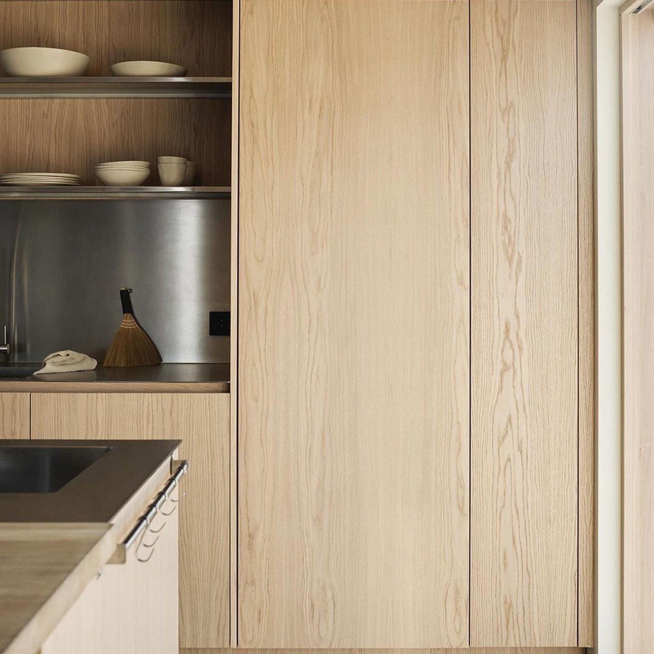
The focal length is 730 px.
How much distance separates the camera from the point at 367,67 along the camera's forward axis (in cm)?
222

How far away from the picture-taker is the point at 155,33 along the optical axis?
2.75 metres

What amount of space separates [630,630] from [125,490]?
5.80 feet

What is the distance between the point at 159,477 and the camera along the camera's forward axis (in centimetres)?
133

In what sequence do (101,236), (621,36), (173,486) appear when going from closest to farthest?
(173,486) < (621,36) < (101,236)

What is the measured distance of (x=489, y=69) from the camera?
7.29 feet

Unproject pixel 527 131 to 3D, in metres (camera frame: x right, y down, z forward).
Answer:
(0.61, -0.59, 2.22)

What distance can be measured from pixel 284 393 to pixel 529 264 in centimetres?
84

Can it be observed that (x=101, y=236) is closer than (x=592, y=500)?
No

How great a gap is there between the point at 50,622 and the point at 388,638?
1.71 m

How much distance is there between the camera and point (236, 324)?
7.36ft

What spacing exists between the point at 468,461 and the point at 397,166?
36.2 inches

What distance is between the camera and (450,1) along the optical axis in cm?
222

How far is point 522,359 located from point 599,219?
477 millimetres

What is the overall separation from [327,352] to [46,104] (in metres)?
1.48

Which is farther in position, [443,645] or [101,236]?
[101,236]

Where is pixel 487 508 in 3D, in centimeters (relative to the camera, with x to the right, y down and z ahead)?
(49, 55, 223)

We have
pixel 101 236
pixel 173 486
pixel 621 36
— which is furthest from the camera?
pixel 101 236

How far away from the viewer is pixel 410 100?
87.6 inches

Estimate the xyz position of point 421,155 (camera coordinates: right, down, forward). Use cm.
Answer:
(29, -52, 222)

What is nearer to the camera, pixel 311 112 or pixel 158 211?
pixel 311 112

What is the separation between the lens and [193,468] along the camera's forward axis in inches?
88.2

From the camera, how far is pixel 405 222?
223 cm
